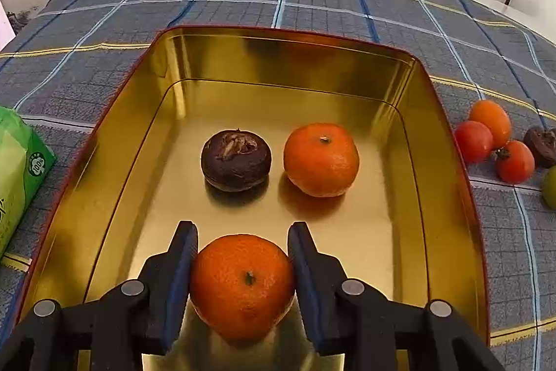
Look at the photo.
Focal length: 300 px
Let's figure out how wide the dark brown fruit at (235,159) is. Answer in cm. approx. 3.7 cm
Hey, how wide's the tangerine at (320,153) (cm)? approx. 3.9 cm
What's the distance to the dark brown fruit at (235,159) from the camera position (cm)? approx. 15.5 cm
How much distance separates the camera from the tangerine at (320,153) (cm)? approx. 14.3 cm
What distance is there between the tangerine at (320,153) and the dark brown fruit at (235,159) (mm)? approx. 43 mm
